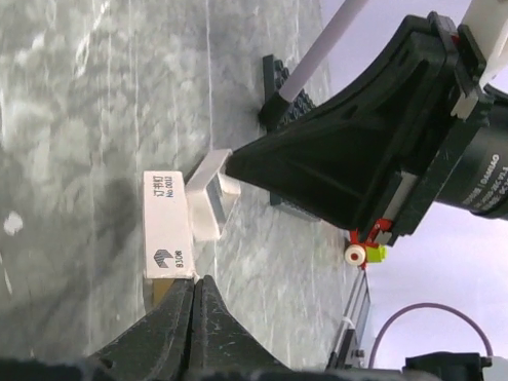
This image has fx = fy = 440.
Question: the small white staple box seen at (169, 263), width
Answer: 1.6 cm

